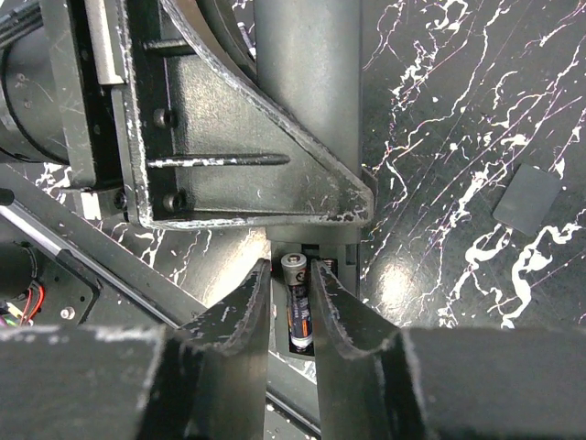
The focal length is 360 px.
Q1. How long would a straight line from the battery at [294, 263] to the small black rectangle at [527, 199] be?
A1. 26.8cm.

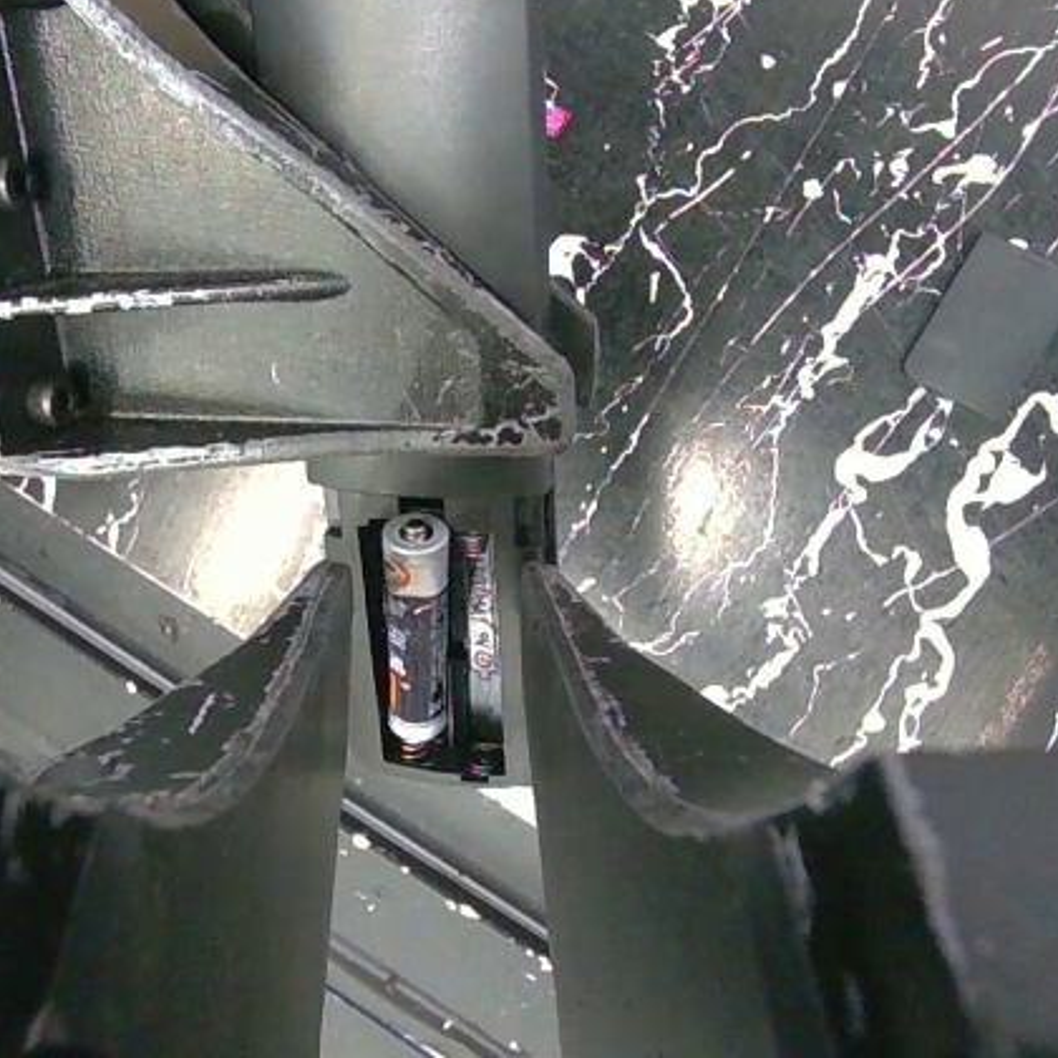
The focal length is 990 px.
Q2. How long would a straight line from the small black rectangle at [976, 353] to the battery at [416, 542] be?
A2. 27.3cm.

